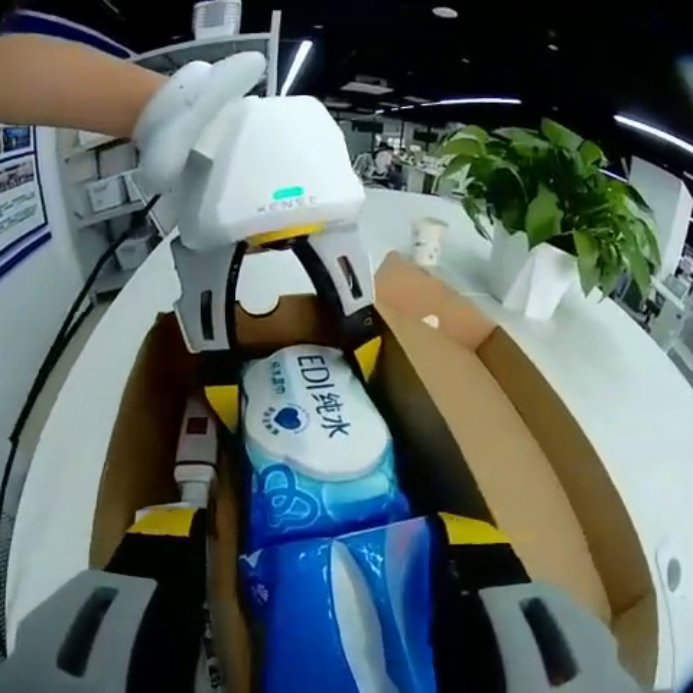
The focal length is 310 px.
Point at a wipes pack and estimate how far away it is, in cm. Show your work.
Position in the image: (315, 433)
Endpoints: (245, 452), (388, 428)
Span in the image = sqrt((388 - 245)**2 + (452 - 428)**2) = 145 px
True span ~ 7.5 cm
Distance from the camera = focal length * true span / span in the image = 310 * 7.5 / 145 = 16.0 cm
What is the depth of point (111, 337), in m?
0.32
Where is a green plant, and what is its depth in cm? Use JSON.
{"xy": [540, 181], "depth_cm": 25.2}
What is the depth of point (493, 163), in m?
0.29
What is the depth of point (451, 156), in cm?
34.4
